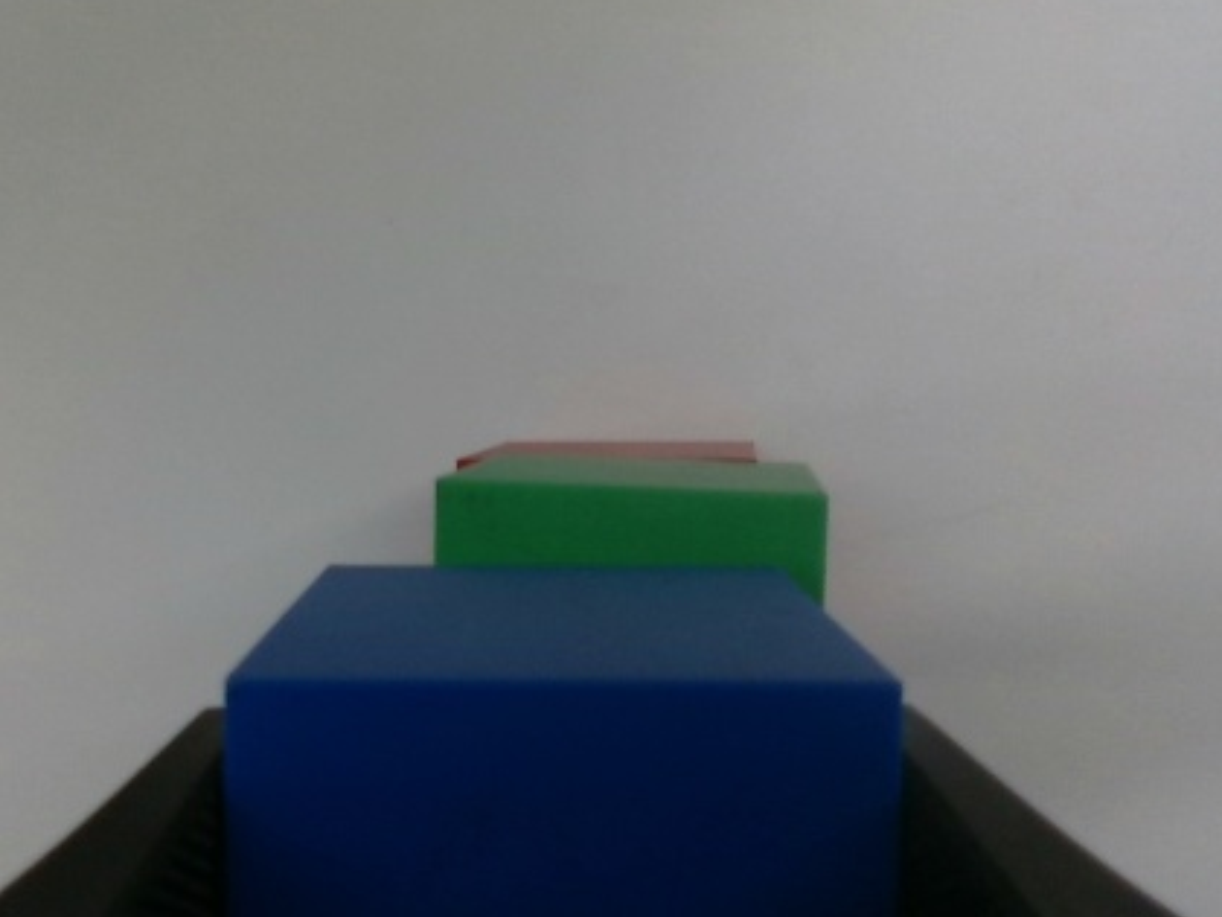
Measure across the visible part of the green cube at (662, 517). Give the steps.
Actual span ≈ 4.9 cm
Opposite edges: (436, 495), (824, 534)
Span in the image = √((824 − 436)² + (534 − 495)²) = 390 px
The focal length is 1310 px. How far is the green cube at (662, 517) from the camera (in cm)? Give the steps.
Depth = focal length × actual span ÷ span in the image = 1310 × 4.9 ÷ 390 = 16.5 cm
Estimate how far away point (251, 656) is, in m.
0.113
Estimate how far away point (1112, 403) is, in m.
0.251
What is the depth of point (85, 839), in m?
0.091
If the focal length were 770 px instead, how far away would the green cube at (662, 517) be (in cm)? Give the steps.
Depth = focal length × actual span ÷ span in the image = 770 × 4.9 ÷ 390 = 9.7 cm
